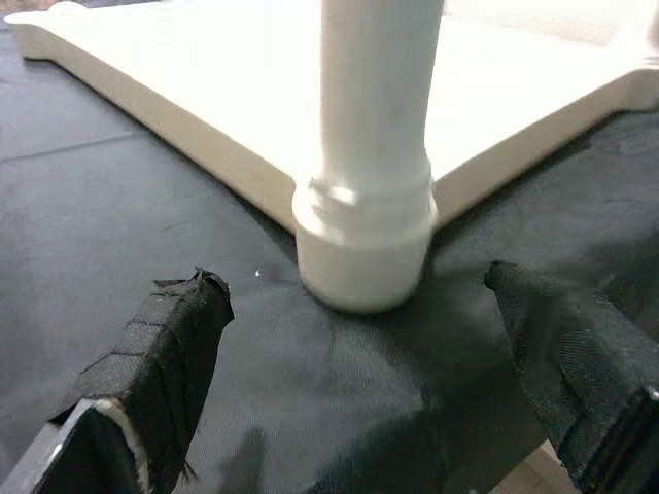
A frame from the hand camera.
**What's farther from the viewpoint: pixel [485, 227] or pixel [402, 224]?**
Pixel [485, 227].

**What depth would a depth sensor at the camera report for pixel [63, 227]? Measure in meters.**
0.188 m.

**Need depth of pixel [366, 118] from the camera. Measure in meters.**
0.108 m.

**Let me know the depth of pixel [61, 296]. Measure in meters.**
0.154 m.

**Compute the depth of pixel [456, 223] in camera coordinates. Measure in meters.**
0.191 m.

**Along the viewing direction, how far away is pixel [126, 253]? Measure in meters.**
0.174 m.

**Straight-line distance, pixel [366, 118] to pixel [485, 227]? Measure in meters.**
0.106 m.

